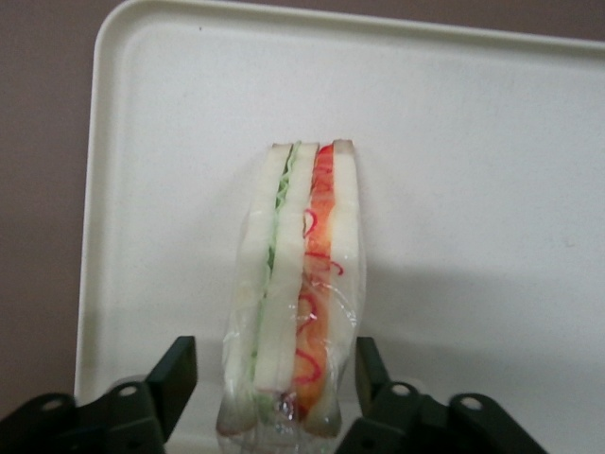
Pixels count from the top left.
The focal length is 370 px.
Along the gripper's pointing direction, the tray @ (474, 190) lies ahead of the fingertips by 58 mm.
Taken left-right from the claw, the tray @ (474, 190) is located 110 mm to the right.
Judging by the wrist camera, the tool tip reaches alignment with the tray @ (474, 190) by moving up.
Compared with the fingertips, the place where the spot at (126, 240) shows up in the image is higher.
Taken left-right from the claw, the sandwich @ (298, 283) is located 9 mm to the right.
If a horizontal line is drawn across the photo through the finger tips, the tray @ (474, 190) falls above it.
